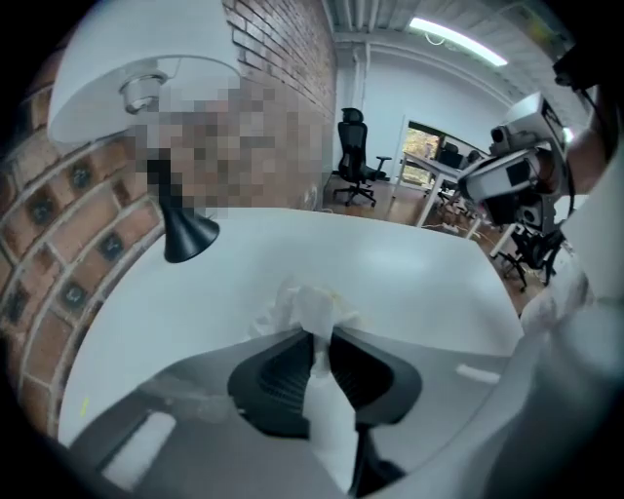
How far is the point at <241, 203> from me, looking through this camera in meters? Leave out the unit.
0.431
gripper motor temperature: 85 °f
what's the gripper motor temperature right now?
the gripper motor is at 85 °f.
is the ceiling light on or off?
switched on
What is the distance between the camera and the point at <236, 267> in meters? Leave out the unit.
0.156
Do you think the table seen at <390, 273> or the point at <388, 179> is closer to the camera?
table seen at <390, 273>
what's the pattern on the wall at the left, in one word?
brick
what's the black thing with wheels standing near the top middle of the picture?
it's an office chair.
